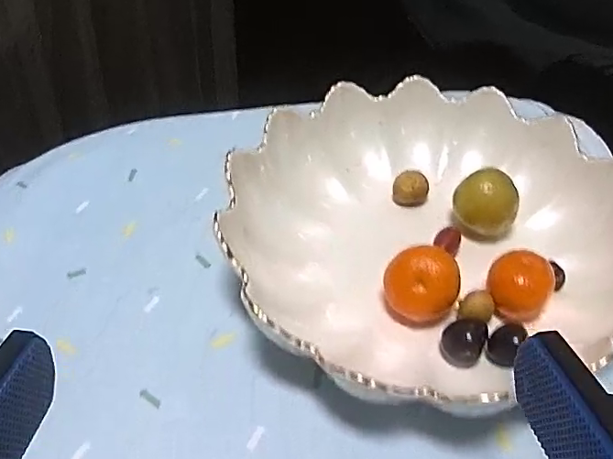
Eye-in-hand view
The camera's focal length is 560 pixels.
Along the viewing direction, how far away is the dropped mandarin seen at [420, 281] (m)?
Depth: 0.317 metres.
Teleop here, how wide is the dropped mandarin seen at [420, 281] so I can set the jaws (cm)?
It measures about 4.7 centimetres.
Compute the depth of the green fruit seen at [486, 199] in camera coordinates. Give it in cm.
That's 36.6 centimetres.
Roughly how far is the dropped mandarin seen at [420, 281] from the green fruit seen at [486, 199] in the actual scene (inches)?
My estimate is 3.5 inches.
